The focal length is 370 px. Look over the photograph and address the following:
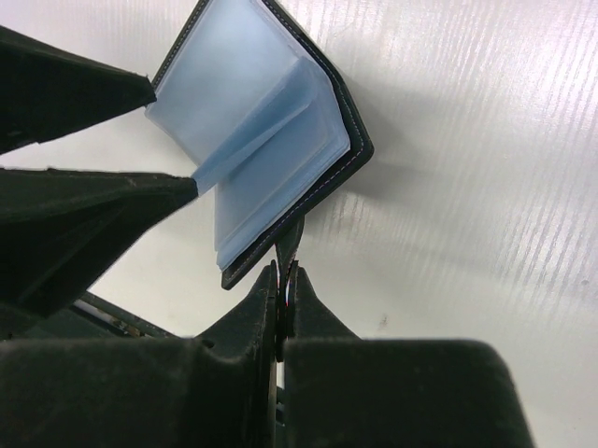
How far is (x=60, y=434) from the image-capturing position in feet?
0.096

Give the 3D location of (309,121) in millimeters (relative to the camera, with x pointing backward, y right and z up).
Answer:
(-165, 4, 47)

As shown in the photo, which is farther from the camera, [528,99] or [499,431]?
[528,99]

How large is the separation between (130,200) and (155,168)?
130mm

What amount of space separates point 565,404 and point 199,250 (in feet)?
0.773

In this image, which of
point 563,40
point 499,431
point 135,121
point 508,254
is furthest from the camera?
point 135,121

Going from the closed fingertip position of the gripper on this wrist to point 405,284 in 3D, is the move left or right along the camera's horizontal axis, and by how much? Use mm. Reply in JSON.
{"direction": "right", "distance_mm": 64}

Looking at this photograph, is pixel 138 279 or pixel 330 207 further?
pixel 138 279

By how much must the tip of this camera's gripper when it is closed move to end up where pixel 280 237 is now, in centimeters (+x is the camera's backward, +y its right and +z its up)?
(-1.5, -0.3, 1.5)

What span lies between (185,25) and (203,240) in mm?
135

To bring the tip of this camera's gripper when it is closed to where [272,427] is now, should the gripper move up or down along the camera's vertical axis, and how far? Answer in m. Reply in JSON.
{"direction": "down", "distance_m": 0.026}

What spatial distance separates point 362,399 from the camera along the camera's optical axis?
3.1 cm

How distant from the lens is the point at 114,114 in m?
0.181

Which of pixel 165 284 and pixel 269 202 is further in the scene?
pixel 165 284

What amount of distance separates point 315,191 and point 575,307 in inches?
5.42

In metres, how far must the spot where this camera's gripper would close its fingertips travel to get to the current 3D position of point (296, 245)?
0.015

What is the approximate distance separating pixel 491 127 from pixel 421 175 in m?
0.038

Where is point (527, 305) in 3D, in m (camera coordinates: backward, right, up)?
(-0.183, 0.114, -0.040)

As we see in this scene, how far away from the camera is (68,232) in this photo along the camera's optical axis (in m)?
0.131

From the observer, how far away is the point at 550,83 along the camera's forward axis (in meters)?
0.154

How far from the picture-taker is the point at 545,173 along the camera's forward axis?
0.536 ft

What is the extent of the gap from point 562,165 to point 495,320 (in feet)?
0.275

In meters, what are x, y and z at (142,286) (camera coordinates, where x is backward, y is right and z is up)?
(-0.300, -0.131, -0.049)

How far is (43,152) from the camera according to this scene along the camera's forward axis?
303 millimetres

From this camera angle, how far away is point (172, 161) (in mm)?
248

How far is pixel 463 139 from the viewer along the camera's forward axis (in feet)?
0.568

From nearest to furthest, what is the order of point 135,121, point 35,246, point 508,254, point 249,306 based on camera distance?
1. point 249,306
2. point 35,246
3. point 508,254
4. point 135,121
